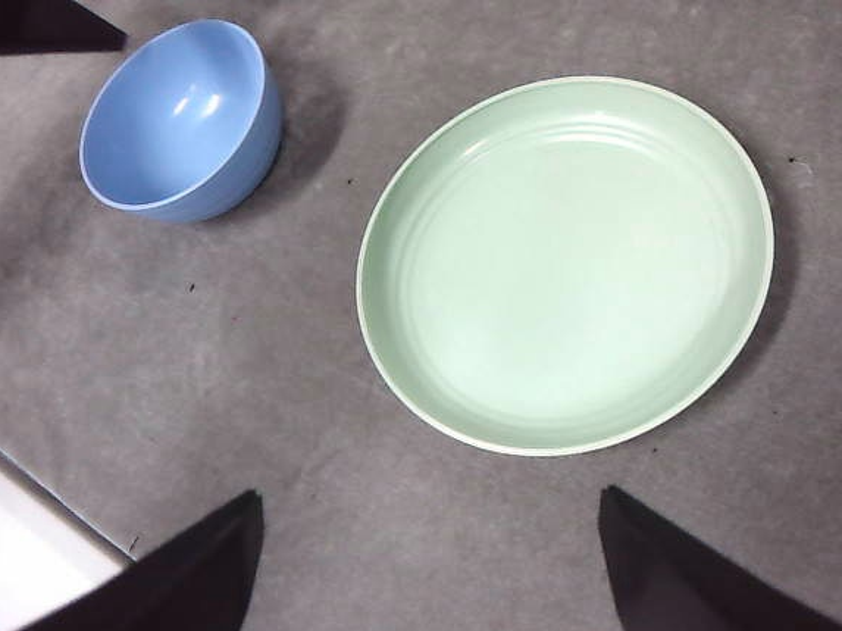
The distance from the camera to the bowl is 46 centimeters.
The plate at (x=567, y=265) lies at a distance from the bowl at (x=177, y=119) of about 30 centimeters.
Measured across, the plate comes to 20 centimeters.
